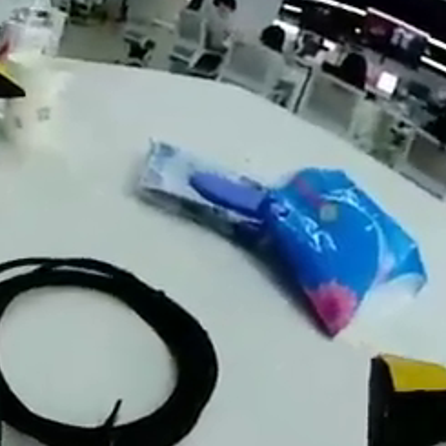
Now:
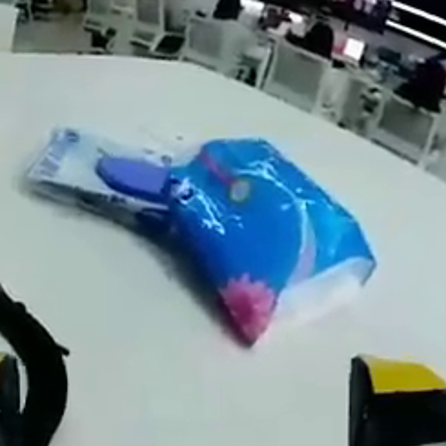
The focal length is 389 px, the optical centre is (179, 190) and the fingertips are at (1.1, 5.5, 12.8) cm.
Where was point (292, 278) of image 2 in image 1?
[374, 282]
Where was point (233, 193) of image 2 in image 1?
[323, 214]
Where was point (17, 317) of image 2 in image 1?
[160, 305]
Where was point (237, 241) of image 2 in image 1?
[327, 252]
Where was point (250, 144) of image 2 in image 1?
[338, 175]
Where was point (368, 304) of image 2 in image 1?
[417, 314]
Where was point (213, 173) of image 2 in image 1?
[306, 197]
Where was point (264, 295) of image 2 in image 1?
[349, 297]
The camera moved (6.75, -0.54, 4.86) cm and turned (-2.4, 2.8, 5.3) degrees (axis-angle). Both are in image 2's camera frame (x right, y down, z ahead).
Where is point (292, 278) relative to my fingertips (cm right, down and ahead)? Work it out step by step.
Match in image 1: (374, 282)
Lens distortion: too large to triangulate
Depth by eye ≈ 20.6 cm
Right of the camera ≈ 6.3 cm
Down from the camera ≈ 4.9 cm
From the fingertips = (right, down, depth) - fingertips = (6.3, 4.9, 20.6) - (1.1, 5.5, 12.8) = (5.2, -0.6, 7.8) cm
Between the fingers? no
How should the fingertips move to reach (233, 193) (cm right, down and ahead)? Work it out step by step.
Match in image 1: (323, 214)
Lens distortion: too large to triangulate
Depth by eye ≈ 26.1 cm
Right of the camera = (x - centre x) × depth / focal length = (233 - 179) × 26.1 / 389 = 3.6 cm
Down from the camera = (y - centre y) × depth / focal length = (193 - 190) × 26.1 / 389 = 0.2 cm
From the fingertips = (right, down, depth) - fingertips = (3.6, 0.2, 26.1) - (1.1, 5.5, 12.8) = (2.5, -5.3, 13.3) cm
Between the fingers? no
